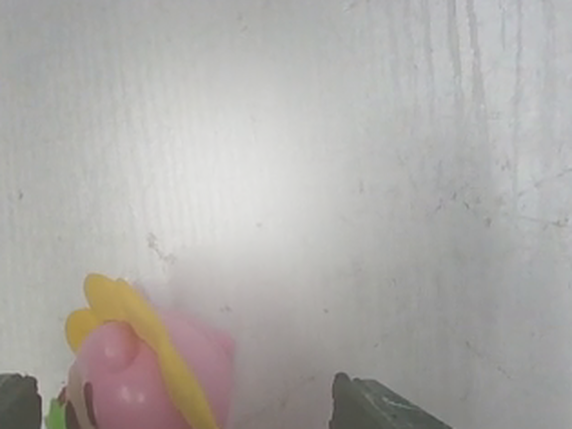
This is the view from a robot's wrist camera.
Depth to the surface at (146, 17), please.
around 18.4 centimetres
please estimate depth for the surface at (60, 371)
around 19.1 centimetres
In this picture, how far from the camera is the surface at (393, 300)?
around 17.7 centimetres
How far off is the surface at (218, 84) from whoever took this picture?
around 18.1 centimetres
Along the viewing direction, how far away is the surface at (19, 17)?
around 18.9 centimetres
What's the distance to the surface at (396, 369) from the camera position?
around 17.7 centimetres
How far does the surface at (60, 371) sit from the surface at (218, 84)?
around 8.9 centimetres
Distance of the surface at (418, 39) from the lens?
around 17.4 centimetres
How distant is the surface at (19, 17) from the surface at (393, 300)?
around 12.3 centimetres
